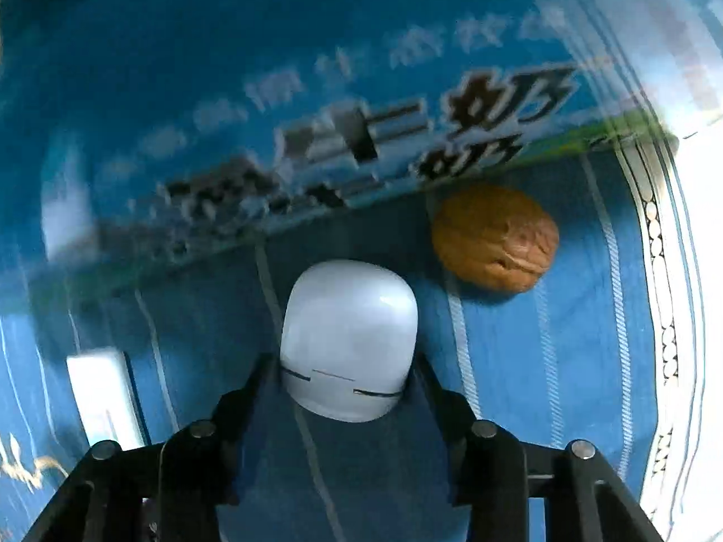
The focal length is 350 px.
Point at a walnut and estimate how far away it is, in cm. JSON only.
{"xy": [495, 244], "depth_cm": 9.2}
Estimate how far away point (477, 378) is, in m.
0.11
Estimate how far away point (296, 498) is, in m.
0.12
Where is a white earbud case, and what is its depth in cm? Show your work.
Position in the image: (347, 339)
Endpoints: (335, 420), (362, 261)
Span in pixels = sqrt((362 - 335)^2 + (420 - 261)^2) = 161 px
Physical span ≈ 4.8 cm
Depth = focal length * physical span / span in pixels = 350 * 4.8 / 161 = 10.4 cm
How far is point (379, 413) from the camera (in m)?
0.10
